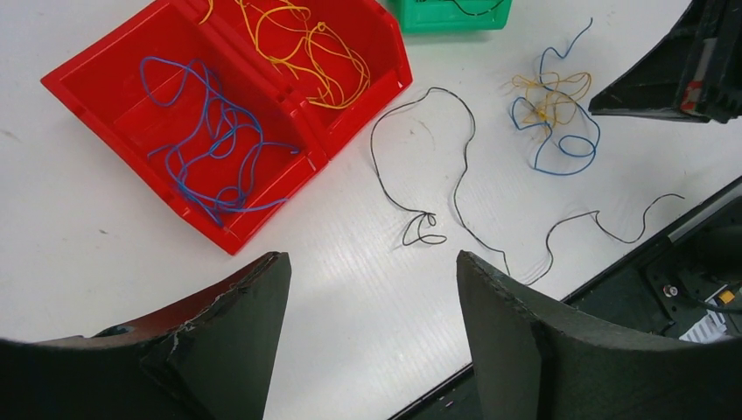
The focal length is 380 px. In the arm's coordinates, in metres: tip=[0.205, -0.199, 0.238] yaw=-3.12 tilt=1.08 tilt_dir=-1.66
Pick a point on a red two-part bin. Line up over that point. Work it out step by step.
Red two-part bin: pixel (96, 85)
Spot straight below the gripper: (330, 276)
Gap right in the image ≈ -0.192 m
Gap up in the image ≈ 0.145 m
Image right, in the arm's axes = (cos(yaw), sin(yaw)) = (cos(-3.12), sin(-3.12)) = (-1.000, -0.022)
Image up, in the arm's axes = (-sin(yaw), cos(yaw)) = (0.022, -1.000)
Move = gap right × image right + gap up × image up = -0.192 × (-1.000, -0.022) + 0.145 × (0.022, -1.000) = (0.195, -0.141) m
Target = tip + move = (0.205, -0.199) + (0.195, -0.141) = (0.400, -0.340) m
Distance to move = √(0.195² + (-0.141)²) = 0.241 m
Already lined up (within 0.02 m)? 0.241 ≥ 0.02, so no
